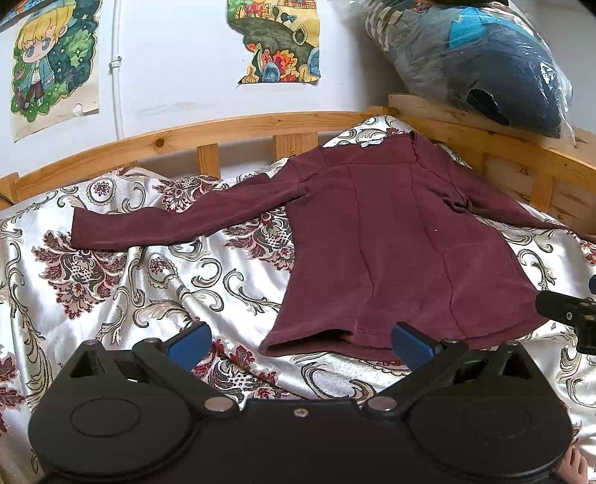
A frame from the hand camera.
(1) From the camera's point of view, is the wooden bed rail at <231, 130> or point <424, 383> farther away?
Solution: The wooden bed rail at <231, 130>
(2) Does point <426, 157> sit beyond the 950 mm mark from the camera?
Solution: Nope
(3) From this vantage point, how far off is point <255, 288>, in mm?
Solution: 359 mm
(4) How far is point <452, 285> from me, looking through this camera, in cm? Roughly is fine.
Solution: 32 cm
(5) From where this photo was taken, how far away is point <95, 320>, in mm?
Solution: 272 mm
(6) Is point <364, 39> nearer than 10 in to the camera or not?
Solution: Nope
